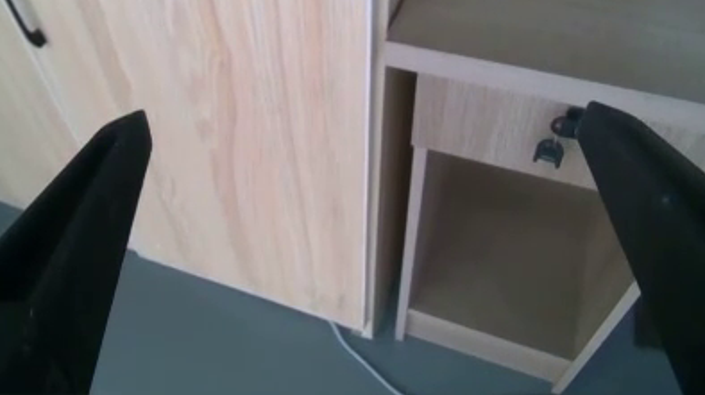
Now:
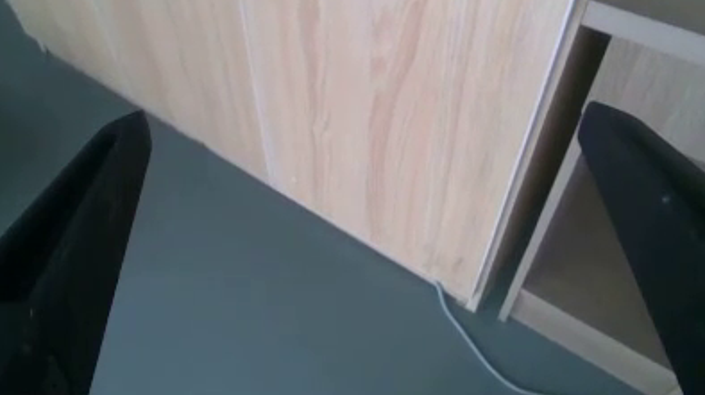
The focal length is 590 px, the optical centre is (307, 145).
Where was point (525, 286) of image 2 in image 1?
[411, 307]
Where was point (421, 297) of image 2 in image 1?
[316, 336]
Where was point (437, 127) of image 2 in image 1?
[280, 178]
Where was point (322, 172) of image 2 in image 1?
[185, 235]
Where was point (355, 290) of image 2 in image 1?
[248, 345]
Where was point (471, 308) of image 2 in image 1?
[367, 336]
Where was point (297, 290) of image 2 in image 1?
[188, 360]
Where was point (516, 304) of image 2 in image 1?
[408, 324]
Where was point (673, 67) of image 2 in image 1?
[480, 93]
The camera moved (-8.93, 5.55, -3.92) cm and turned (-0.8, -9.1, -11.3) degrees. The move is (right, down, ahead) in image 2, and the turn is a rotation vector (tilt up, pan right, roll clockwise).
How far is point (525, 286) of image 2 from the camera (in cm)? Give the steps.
Same point in image 1: (411, 307)
Lens distortion: small
Without the rotation = (411, 307) rotated by (0.8, 9.1, 11.3) degrees = (475, 331)
Parallax in x = 475 - 525 = -50 px
Pixels from centre = 475 - 307 = 168 px
Depth = (focal length × move right - pixels from centre × move ahead) / parallax = (590 × (-8.93) - 168 × (-3.92)) / (-50) = (-5268.7 - (-658.56)) / (-50) = -4610.14 / (-50) = 92.2 cm
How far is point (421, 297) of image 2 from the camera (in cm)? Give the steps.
Same point in image 1: (316, 336)
Lens distortion: small
Without the rotation = (316, 336) rotated by (0.8, 9.1, 11.3) degrees = (373, 336)
Parallax in x = 373 - 421 = -48 px
Pixels from centre = 373 - 307 = 66 px
Depth = (focal length × move right - pixels from centre × move ahead) / parallax = (590 × (-8.93) - 66 × (-3.92)) / (-48) = (-5268.7 - (-258.72)) / (-48) = -5009.98 / (-48) = 104.4 cm
